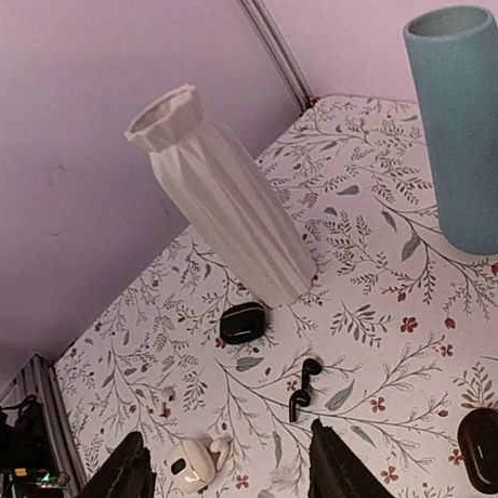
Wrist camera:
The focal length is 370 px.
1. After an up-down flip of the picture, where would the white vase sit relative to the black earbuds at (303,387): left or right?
left
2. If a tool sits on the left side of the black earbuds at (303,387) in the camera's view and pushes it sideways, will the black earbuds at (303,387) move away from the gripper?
yes
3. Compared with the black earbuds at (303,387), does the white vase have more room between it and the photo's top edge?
no
